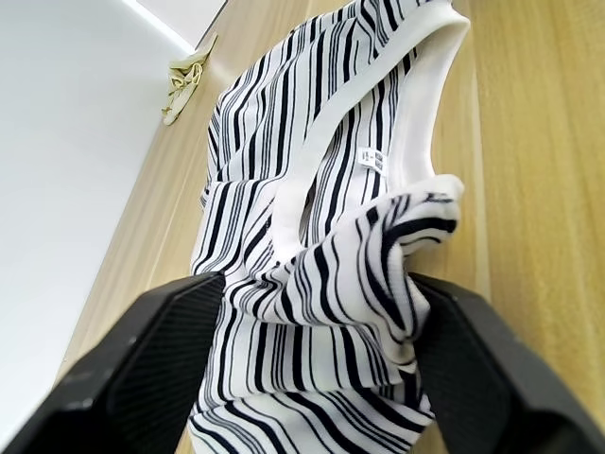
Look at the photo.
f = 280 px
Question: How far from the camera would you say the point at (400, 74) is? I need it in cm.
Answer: I'd estimate 16.4 cm.

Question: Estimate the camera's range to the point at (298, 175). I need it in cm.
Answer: Looks like 17.3 cm.

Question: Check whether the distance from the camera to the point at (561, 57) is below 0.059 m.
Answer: No

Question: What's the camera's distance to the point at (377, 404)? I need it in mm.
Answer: Approximately 111 mm.

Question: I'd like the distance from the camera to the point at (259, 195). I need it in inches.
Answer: About 8.0 in.

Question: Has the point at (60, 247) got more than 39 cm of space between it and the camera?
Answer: Yes

